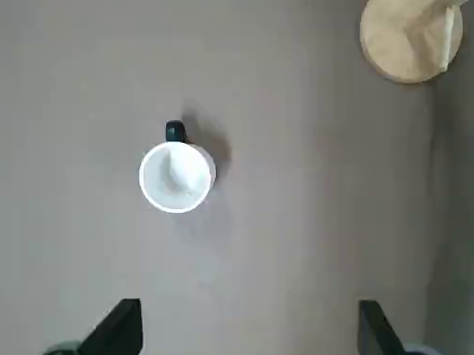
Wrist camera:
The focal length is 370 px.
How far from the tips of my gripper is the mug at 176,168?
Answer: Close to 448 mm.
